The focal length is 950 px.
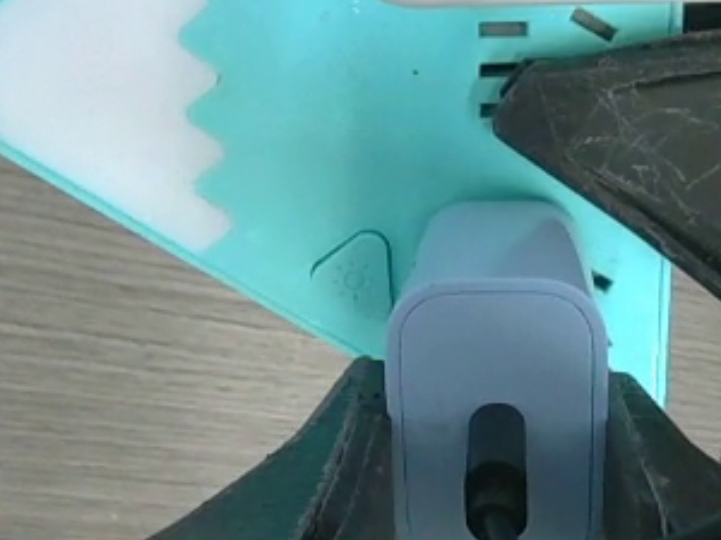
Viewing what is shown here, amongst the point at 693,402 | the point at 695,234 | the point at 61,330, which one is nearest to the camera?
the point at 695,234

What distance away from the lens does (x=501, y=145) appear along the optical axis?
0.15 m

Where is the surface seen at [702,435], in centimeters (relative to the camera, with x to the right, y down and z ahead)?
(11.2, 5.4, 29.5)

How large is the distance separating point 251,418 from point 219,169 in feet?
0.42

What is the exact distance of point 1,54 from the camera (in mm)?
156

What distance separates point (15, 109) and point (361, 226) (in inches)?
2.25

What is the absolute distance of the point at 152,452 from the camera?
274 millimetres

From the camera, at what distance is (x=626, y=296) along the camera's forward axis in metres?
0.16

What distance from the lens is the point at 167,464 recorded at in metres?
0.28

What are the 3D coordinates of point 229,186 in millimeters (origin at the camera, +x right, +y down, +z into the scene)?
(-21, -14, 160)

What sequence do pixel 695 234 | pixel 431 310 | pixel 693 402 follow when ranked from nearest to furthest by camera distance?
pixel 431 310 < pixel 695 234 < pixel 693 402

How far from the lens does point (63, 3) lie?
0.15m

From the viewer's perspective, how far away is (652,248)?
15.8 cm

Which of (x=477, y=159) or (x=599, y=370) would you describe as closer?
(x=599, y=370)

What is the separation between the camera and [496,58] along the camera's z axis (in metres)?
0.15

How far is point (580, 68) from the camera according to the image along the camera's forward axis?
13.9 centimetres

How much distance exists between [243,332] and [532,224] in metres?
0.14

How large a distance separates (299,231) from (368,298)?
1.6 centimetres

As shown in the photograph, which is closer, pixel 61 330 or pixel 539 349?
pixel 539 349

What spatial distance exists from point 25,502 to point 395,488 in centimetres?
21.0

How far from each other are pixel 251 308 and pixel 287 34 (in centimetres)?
12.4

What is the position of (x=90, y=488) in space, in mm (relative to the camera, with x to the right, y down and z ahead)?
(-73, 61, 276)

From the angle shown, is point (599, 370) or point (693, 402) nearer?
point (599, 370)
